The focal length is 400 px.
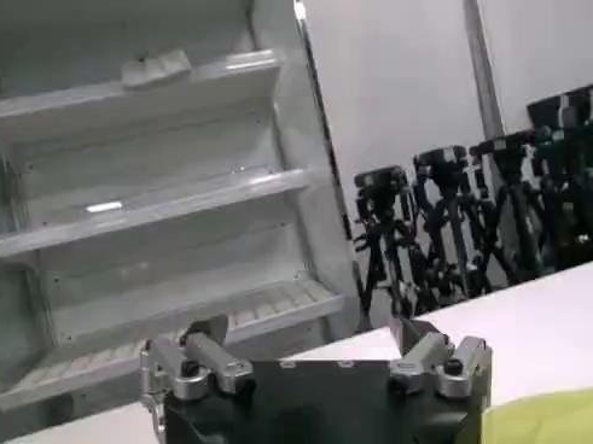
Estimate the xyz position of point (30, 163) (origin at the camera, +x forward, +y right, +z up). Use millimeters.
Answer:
(1277, -873, 192)

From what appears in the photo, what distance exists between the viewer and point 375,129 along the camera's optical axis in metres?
1.750

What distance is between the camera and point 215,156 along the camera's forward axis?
142.7cm

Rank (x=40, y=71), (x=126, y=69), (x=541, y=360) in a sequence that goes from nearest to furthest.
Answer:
(x=541, y=360), (x=126, y=69), (x=40, y=71)

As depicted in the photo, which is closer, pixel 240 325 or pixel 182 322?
pixel 240 325

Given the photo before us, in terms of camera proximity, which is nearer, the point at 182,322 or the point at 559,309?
the point at 559,309

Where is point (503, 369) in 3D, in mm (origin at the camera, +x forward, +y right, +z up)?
(448, 231, -166)

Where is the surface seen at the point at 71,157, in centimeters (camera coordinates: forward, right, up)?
(130.8, -75.2, 21.6)

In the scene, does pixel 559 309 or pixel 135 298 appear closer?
pixel 559 309

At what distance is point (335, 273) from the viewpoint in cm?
114.4

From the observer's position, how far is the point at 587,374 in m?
0.406

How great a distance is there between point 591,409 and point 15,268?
1.428m

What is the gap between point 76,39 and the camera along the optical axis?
132.1 cm

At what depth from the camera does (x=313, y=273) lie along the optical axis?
1.395 meters

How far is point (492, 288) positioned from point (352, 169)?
71.4 centimetres

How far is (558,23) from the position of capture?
1.982m

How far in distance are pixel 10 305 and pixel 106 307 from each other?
0.895ft

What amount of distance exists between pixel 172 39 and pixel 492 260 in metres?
1.448

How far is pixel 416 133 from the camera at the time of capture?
180.5 centimetres

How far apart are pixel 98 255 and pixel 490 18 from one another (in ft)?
6.510

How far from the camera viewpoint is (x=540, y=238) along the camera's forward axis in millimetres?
1391

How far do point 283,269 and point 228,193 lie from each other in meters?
0.471

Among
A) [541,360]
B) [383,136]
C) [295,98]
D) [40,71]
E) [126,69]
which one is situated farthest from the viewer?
[383,136]
